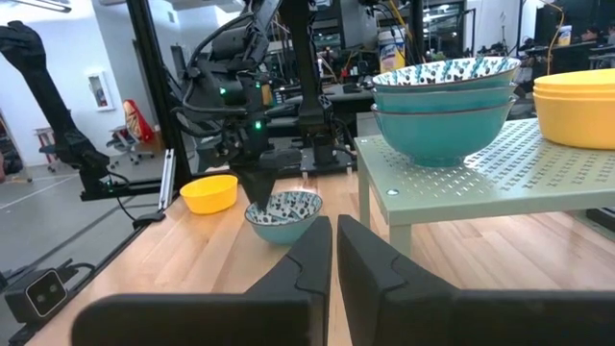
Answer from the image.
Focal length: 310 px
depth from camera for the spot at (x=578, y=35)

Along the camera's viewing axis, the spot at (x=578, y=35) is 352 centimeters out.

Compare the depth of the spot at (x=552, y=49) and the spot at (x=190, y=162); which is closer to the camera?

Checking the spot at (x=552, y=49) against the spot at (x=190, y=162), the one with less depth is the spot at (x=190, y=162).

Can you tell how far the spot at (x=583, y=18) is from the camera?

Relative to the camera, the spot at (x=583, y=18) sits at a depth of 348 centimeters.

